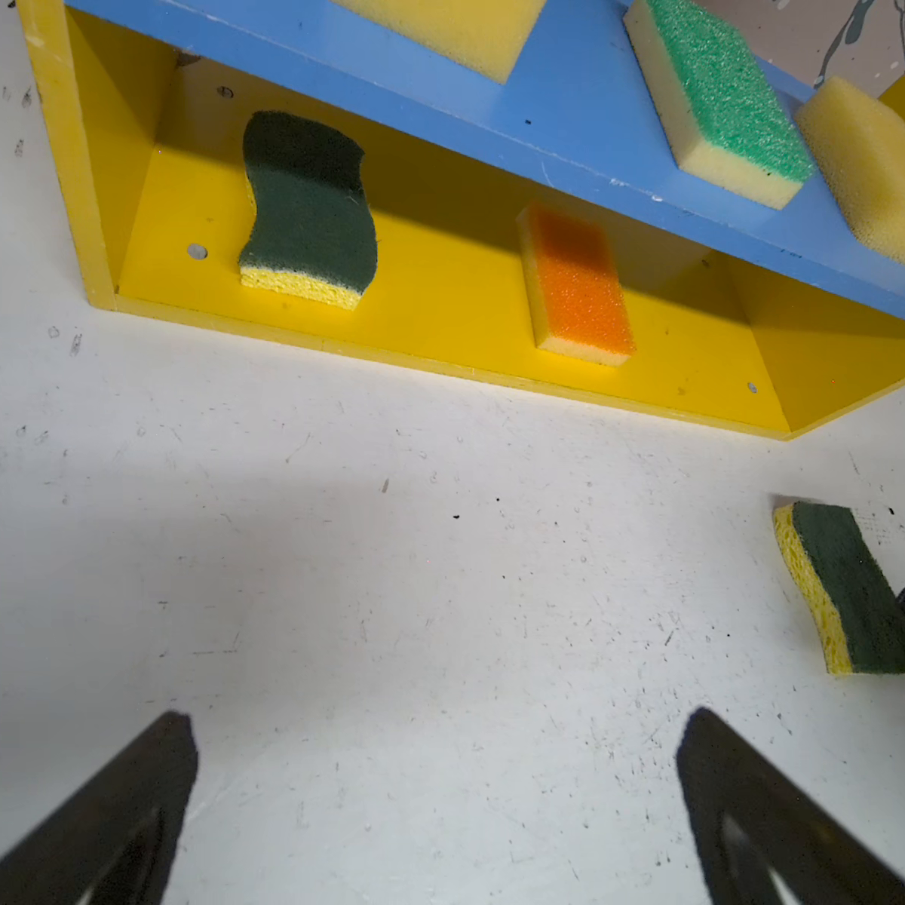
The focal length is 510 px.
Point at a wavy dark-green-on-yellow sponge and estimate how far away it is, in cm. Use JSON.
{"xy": [308, 253], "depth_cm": 26.9}
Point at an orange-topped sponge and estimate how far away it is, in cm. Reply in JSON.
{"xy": [575, 293], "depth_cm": 35.2}
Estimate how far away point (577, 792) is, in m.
0.243
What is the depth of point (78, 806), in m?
0.071
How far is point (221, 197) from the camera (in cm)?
29.0
